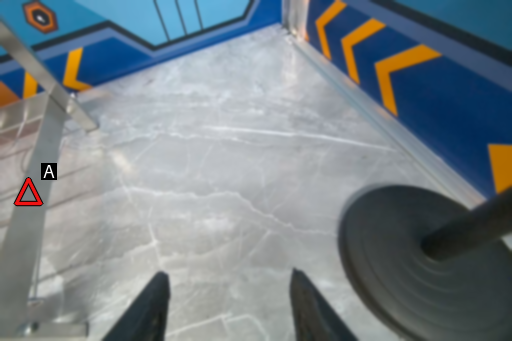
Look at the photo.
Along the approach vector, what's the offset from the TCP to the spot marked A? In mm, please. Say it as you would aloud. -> one hundred eight millimetres
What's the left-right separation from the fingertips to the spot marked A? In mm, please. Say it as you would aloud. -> left by one hundred ninety-nine millimetres
